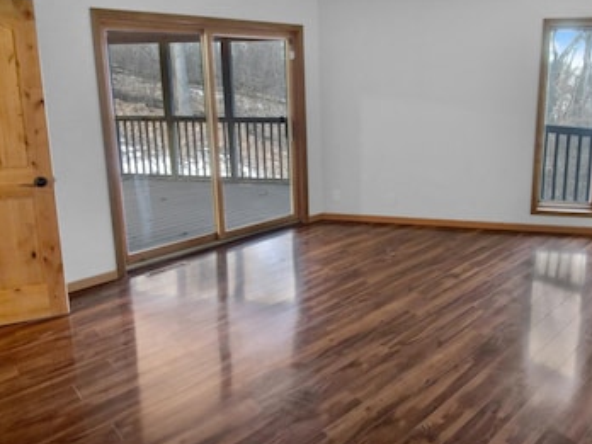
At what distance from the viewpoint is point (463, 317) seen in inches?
132

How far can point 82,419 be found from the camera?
2627mm

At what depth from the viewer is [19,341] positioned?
3461mm

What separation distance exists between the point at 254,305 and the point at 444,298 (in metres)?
1.36

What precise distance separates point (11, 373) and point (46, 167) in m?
1.26

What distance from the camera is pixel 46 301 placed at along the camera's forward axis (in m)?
3.73

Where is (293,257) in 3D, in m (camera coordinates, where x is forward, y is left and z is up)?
(4.68, 0.00, -0.31)

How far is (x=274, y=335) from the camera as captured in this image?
129 inches

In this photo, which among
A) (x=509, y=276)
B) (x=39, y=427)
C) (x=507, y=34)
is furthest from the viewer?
(x=507, y=34)

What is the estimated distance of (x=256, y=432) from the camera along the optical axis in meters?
2.40

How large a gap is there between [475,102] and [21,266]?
4100mm

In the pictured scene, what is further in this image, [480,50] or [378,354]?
[480,50]

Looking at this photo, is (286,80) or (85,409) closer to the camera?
(85,409)

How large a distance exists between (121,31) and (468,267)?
347cm

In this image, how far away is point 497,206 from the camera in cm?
516

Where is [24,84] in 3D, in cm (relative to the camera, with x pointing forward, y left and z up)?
(341, 164, 86)

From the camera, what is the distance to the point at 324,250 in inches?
190

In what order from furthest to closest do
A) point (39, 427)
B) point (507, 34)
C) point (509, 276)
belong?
point (507, 34)
point (509, 276)
point (39, 427)

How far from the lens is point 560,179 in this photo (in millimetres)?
5203

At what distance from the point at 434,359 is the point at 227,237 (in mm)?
2833

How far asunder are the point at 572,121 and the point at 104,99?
4324mm

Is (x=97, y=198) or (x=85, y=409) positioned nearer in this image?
(x=85, y=409)

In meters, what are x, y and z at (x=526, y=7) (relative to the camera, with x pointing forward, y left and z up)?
(4.61, -2.22, 2.07)
